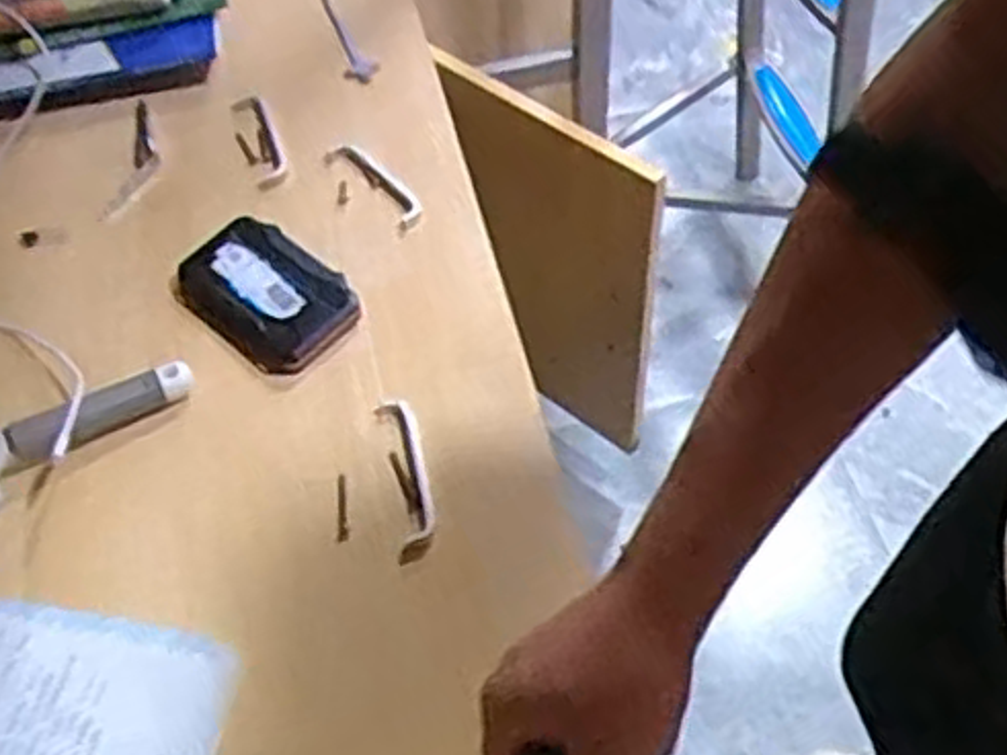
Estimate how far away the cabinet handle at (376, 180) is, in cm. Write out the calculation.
Edge pixels: (337, 146), (419, 220)
Physical size ≈ 8.1 cm
Size in pixels = √((419 - 337)² + (220 - 146)²) = 110 px
Focal length ≈ 1140 px
Depth = focal length × physical size / size in pixels = 1140 × 8.1 / 110 = 83.9 cm
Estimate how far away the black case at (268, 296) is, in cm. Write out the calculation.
Edge pixels: (205, 241), (330, 347)
Physical size ≈ 11.0 cm
Size in pixels = √((330 - 205)² + (347 - 241)²) = 164 px
Depth = focal length × physical size / size in pixels = 1140 × 11.0 / 164 = 76.5 cm
